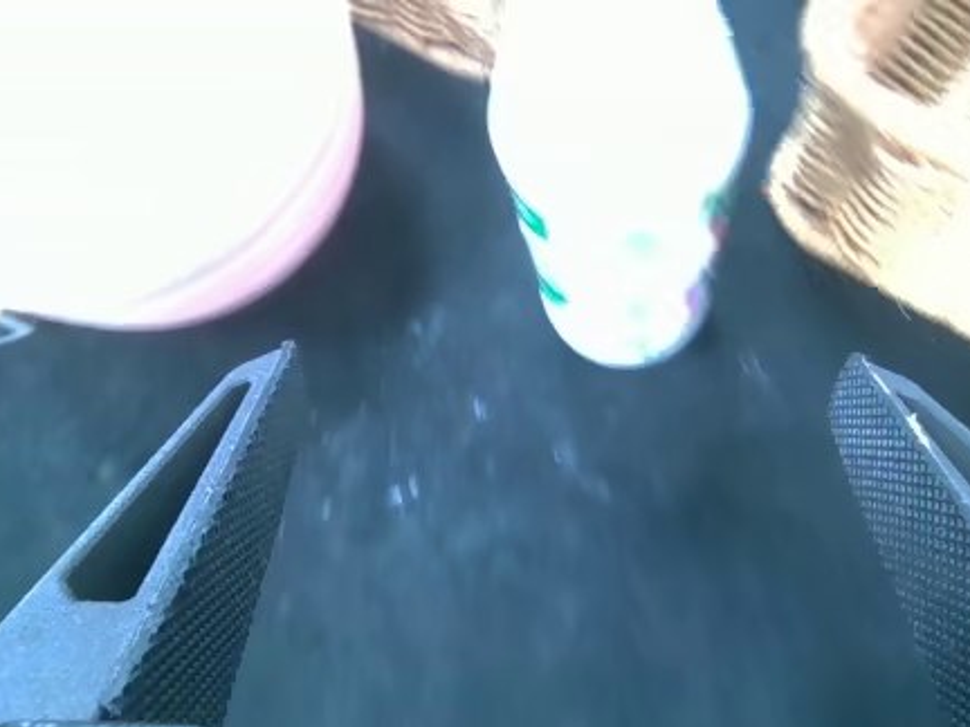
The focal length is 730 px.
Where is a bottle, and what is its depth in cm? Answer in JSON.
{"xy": [620, 113], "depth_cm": 13.0}
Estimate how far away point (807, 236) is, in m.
0.23
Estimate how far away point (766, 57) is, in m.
0.25
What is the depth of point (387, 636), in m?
0.22
